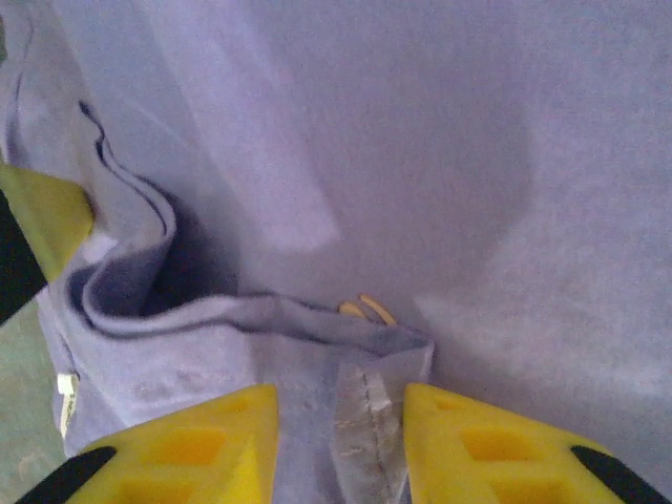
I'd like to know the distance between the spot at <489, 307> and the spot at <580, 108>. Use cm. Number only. 3.9
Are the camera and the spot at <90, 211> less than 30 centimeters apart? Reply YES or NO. YES
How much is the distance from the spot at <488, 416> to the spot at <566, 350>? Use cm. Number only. 2.1
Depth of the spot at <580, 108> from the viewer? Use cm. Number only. 6.1
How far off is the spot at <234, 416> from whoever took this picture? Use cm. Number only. 7.4
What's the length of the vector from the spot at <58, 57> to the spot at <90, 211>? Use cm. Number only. 6.3
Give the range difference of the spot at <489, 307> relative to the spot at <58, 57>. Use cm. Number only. -7.2
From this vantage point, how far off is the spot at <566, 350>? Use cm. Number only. 7.9
